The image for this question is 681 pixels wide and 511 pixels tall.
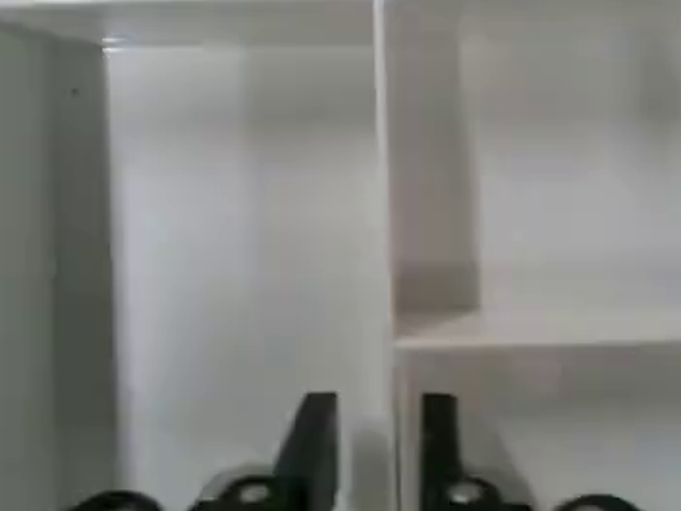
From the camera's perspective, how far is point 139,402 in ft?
0.604

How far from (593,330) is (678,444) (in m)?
0.036

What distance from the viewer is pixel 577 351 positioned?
173 millimetres

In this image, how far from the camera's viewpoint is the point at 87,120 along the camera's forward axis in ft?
0.585

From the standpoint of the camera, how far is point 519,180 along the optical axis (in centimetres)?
17.3

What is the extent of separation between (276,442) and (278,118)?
76 millimetres

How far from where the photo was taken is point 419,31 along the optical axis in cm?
16.5

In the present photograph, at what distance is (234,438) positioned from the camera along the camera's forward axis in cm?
18.3

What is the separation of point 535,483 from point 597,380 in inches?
1.10

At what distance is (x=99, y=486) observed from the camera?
185mm

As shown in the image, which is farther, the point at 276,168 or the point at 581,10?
the point at 276,168

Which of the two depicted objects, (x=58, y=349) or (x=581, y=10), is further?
(x=58, y=349)

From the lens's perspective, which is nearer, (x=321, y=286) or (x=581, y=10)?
(x=581, y=10)

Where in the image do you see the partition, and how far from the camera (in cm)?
(573, 203), 17.2 cm

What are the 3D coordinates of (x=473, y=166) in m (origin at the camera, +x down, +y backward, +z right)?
(-0.021, -0.173, 0.031)

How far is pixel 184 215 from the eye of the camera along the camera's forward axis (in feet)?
0.595

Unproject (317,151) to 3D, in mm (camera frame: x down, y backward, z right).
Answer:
(-25, -177, -5)

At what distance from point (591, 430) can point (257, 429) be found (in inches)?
3.09
